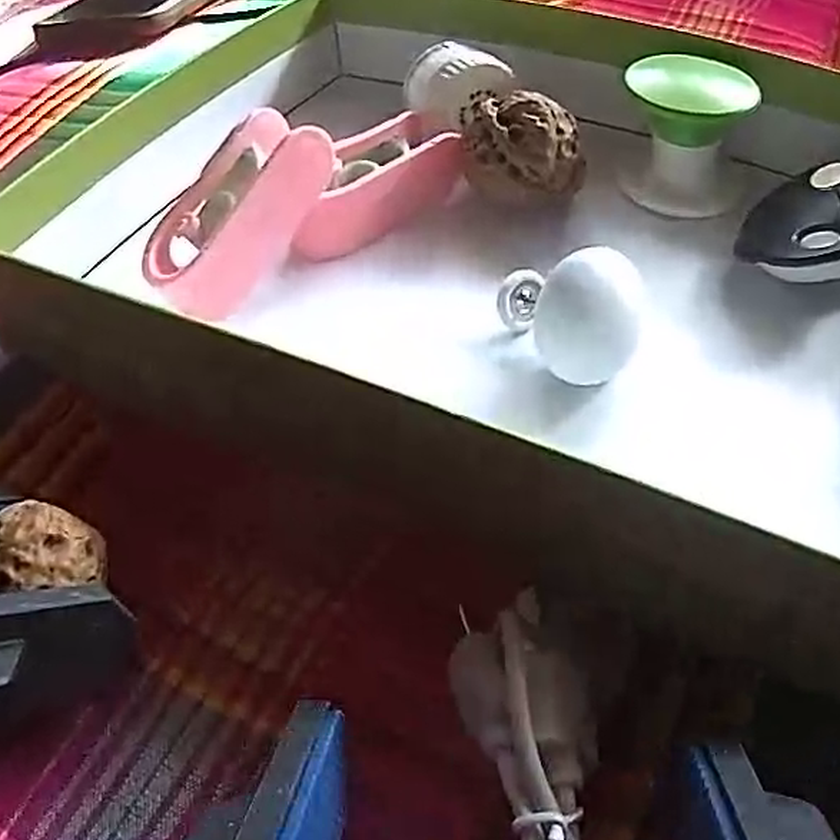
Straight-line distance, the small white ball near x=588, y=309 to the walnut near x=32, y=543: 4 inches.
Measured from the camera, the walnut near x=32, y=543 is 5 inches away.
